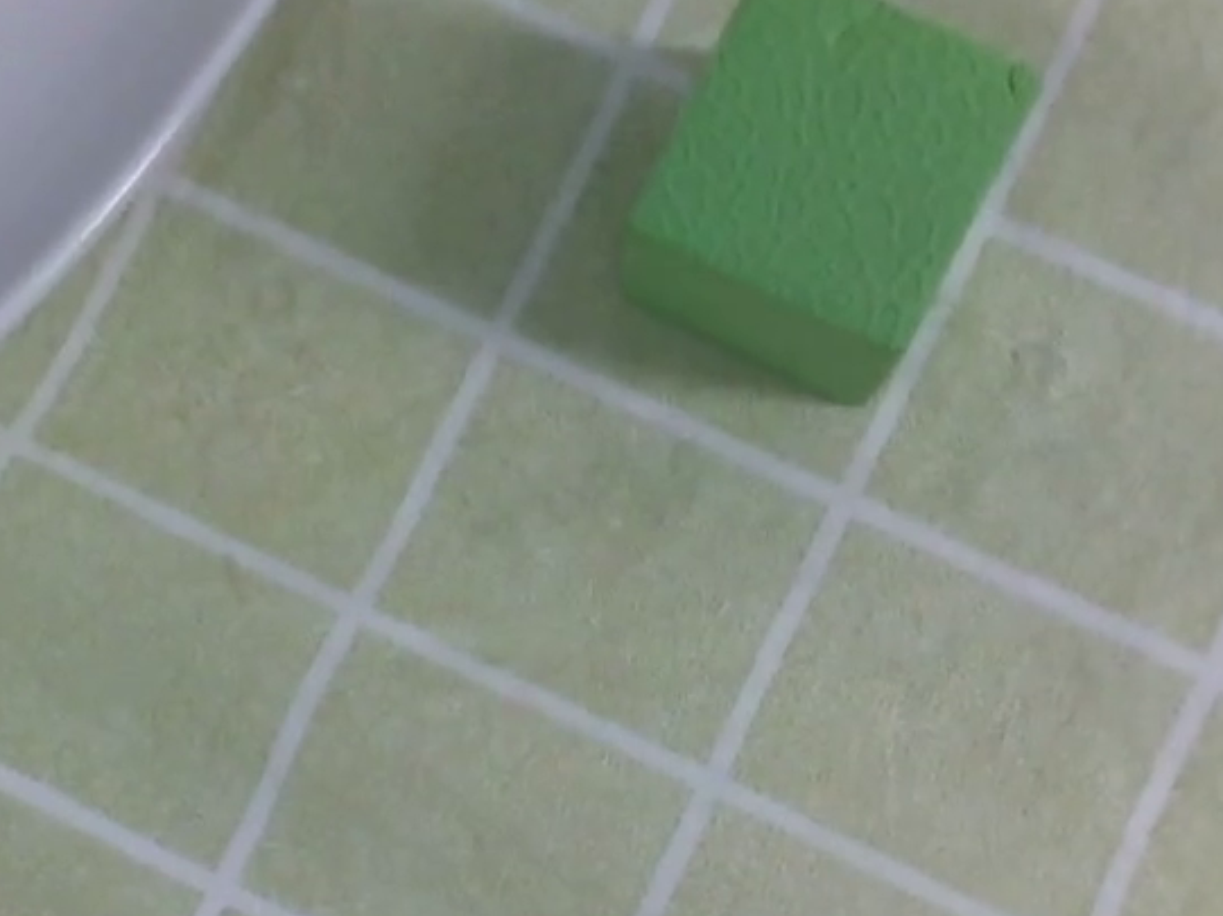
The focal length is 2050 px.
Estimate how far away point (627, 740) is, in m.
0.256
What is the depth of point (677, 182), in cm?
22.9
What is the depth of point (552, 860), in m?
0.254
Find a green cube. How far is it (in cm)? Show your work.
Position in the image: (851, 123)
Endpoints: (683, 111), (958, 248)
Span in the image = sqrt((958 - 683)^2 + (248 - 111)^2) = 307 px
True span: about 3.4 cm
Distance from the camera = focal length * true span / span in the image = 2050 * 3.4 / 307 = 22.7 cm
